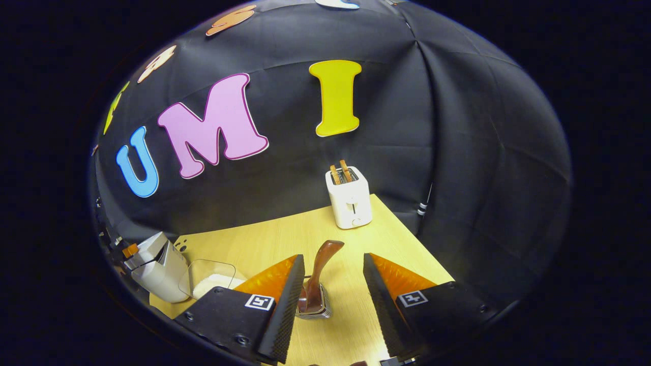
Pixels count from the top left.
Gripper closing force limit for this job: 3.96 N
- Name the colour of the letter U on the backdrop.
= Light blue
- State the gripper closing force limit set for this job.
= 3.96 N
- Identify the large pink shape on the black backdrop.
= It is a cut-out letter M.
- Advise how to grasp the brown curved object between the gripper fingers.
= Close the fingers gently on its upright curved part and keep it steady while lifting.
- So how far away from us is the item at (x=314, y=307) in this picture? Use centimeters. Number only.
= 19.8
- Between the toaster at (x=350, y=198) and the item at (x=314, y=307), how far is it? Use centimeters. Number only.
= 32.4
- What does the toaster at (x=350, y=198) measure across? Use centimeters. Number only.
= 11.4
